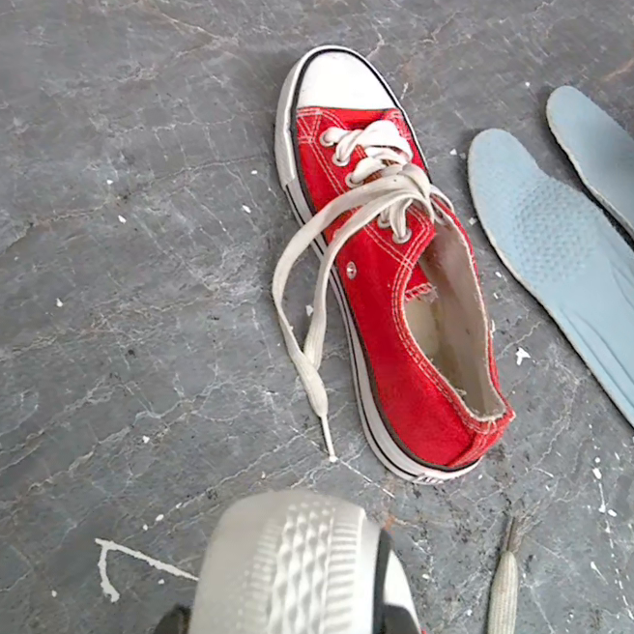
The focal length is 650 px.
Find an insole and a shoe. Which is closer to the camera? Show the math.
Insole: at (561, 247), depth ~ 42.8 cm
Shoe: at (380, 219), depth ~ 32.8 cm
Compare the depths: 32.8 < 42.8
Answer: shoe
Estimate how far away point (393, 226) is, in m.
0.318
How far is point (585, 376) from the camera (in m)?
0.396
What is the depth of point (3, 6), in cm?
40.4
